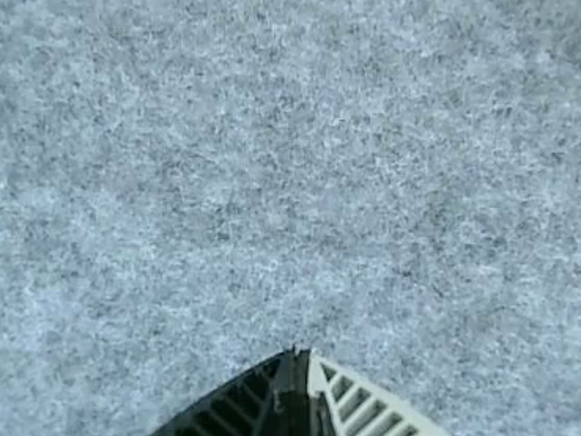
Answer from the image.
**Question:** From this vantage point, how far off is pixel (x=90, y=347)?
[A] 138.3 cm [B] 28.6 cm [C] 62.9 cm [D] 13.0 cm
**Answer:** D

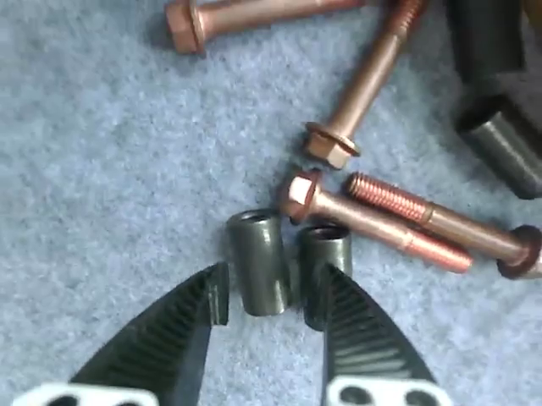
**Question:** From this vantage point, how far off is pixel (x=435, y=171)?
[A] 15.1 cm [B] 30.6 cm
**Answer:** A

